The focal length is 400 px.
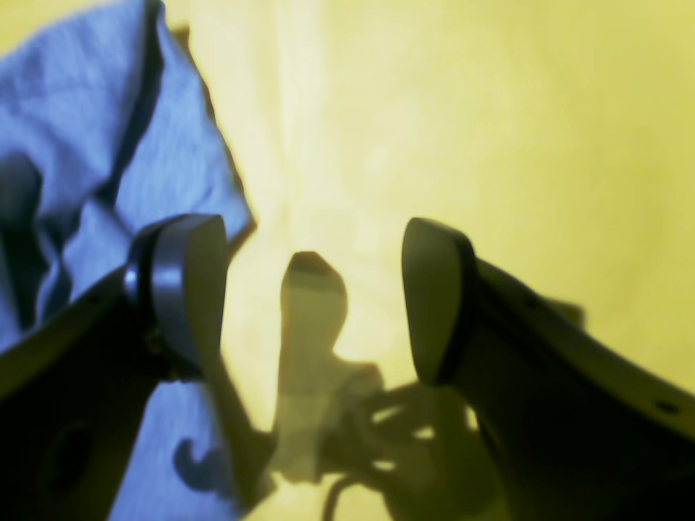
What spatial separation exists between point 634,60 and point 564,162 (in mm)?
59

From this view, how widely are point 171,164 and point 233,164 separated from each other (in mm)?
28

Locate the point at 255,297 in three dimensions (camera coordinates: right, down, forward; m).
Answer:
(-0.041, 0.016, 0.170)

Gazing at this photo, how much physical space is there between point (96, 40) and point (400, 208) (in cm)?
15.5

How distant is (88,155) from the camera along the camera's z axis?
0.544 feet

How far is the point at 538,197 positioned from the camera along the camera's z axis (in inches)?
7.15

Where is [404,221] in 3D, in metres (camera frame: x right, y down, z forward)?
(0.024, -0.017, 0.176)

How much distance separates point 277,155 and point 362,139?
3.8 cm

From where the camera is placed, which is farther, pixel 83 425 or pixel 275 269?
pixel 275 269

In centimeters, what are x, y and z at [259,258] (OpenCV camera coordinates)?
(-3.9, -0.1, 17.1)

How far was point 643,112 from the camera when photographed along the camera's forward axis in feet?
0.62

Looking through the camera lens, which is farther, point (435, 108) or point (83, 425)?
point (435, 108)

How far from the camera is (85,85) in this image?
0.547 ft

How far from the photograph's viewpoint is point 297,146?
0.18 m

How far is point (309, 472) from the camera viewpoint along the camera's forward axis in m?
0.17

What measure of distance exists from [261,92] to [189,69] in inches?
1.38

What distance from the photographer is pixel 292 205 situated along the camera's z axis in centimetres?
17.4

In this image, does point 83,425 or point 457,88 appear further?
point 457,88

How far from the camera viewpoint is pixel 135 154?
0.566ft

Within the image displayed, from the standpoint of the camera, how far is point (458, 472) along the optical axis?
0.550 feet

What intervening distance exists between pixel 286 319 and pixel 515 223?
10.8 cm
